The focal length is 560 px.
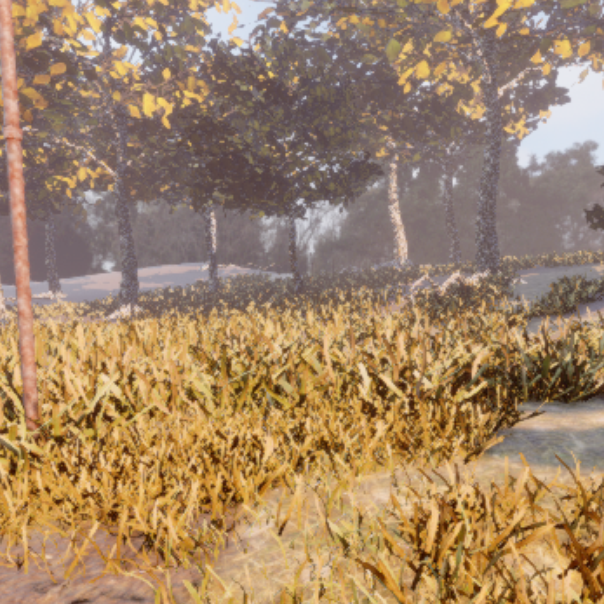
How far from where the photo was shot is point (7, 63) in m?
7.01

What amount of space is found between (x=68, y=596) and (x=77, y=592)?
0.19 feet

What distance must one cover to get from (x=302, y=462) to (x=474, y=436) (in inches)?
77.1

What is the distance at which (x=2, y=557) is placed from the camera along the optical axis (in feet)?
14.9

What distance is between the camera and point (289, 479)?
5135 mm

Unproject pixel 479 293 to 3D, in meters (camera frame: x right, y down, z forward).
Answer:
(9.36, -0.39, 28.35)

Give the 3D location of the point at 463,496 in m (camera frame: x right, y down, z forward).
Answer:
(1.24, 1.49, 4.07)

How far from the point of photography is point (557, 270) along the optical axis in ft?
123

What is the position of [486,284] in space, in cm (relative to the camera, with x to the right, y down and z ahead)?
(1107, -97, 3227)

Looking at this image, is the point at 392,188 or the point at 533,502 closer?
the point at 533,502

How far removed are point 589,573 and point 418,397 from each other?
4.57 meters

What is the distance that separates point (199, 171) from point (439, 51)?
78.1 ft

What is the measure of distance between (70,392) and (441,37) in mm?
32837

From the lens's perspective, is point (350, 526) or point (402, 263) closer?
point (350, 526)

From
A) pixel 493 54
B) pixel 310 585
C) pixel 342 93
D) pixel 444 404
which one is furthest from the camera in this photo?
pixel 342 93

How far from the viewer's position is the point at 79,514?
5289 mm

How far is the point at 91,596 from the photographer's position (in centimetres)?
396

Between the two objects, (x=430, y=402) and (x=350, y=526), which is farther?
(x=430, y=402)

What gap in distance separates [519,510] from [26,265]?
6.17 m

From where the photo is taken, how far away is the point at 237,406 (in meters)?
8.20

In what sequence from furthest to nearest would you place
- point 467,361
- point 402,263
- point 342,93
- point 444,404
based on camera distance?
point 402,263 → point 342,93 → point 467,361 → point 444,404

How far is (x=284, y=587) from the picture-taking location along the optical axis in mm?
3592

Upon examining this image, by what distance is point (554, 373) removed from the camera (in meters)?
8.31
